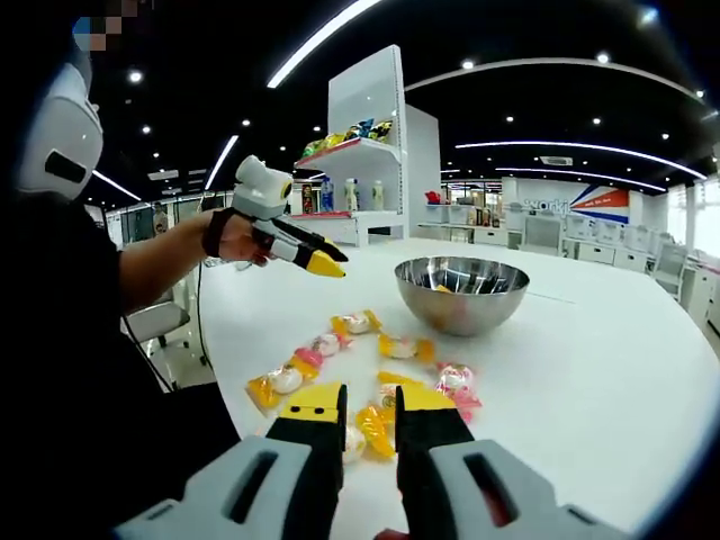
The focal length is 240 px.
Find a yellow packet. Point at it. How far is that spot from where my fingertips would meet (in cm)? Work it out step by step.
Where the fingertips would meet: at (390, 368), depth ≈ 12.8 cm
Yellow packet: at (363, 321), depth ≈ 35.0 cm
Forward = object depth - fingertip depth = 35.0 - 12.8 = 22.2 cm
Right of the fingertips ≈ -2.1 cm
Down from the fingertips ≈ 1.9 cm
Total distance = sqrt(forward^2 + right^2 + down^2) = sqrt(22.2^2 + (-2.1)^2 + 1.9^2) = 22.4 cm
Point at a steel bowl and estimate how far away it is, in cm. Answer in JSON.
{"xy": [464, 317], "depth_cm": 25.6}
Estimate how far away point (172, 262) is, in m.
0.27
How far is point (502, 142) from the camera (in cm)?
400.7
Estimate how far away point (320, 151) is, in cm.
125.7
